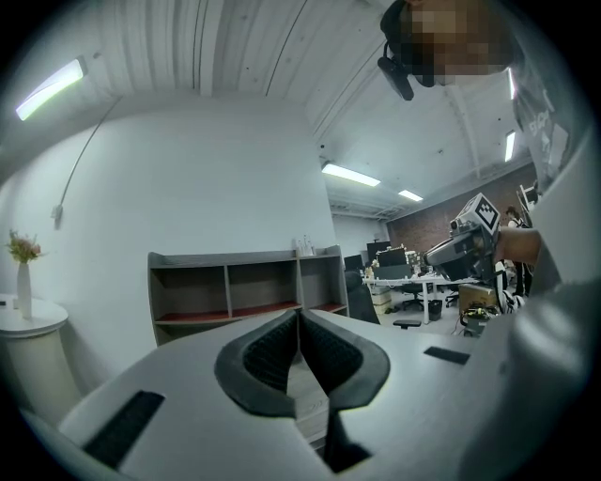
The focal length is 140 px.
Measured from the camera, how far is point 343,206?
3677 mm

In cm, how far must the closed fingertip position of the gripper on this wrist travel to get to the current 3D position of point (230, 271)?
54.7

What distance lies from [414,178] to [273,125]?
3667mm

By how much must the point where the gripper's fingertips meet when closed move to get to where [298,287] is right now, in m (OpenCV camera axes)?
(-0.018, 0.161, 0.512)

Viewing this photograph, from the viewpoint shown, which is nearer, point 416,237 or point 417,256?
point 417,256

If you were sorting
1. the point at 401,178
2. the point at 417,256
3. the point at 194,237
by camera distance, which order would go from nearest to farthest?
the point at 194,237 < the point at 417,256 < the point at 401,178

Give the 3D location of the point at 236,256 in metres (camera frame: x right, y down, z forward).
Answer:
(-0.283, 0.076, 0.591)

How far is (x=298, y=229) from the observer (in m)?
0.774

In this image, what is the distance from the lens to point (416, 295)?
2.234m

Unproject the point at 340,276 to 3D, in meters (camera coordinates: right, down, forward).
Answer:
(0.214, 0.198, 0.727)

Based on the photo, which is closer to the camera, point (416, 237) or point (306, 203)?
point (306, 203)

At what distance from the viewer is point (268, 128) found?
0.900m

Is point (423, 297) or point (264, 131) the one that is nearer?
point (264, 131)

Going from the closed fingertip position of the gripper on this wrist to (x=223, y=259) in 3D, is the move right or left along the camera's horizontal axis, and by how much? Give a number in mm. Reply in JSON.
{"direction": "left", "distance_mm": 341}

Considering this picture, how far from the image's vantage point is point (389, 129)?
1.743 metres

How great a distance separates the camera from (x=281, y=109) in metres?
1.046

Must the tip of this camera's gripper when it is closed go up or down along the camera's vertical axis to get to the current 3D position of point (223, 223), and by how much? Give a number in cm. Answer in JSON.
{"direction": "up", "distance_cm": 13.0}

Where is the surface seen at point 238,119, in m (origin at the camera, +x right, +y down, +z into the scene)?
(-0.448, -0.879, 0.802)

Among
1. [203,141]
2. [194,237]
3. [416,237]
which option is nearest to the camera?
[194,237]

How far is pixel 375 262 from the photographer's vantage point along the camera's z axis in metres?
2.594

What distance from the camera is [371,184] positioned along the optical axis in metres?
2.265

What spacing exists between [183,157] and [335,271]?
3.474ft

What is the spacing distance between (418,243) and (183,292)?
5.488 meters

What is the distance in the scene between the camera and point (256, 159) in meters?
0.779

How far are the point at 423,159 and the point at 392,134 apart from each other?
46.02 inches

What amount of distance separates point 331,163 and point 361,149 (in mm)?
934

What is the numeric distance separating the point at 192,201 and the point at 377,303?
10.144 feet
